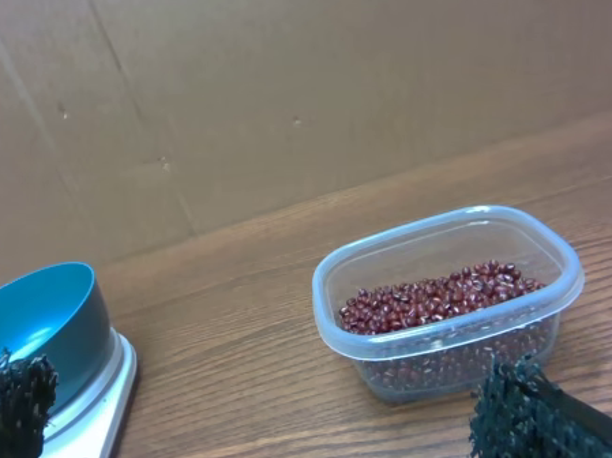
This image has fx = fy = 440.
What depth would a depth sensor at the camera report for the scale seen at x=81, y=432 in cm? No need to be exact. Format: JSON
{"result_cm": 34}

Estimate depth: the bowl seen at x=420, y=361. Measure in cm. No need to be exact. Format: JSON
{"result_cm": 26}

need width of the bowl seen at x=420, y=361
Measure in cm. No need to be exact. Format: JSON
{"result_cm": 15}

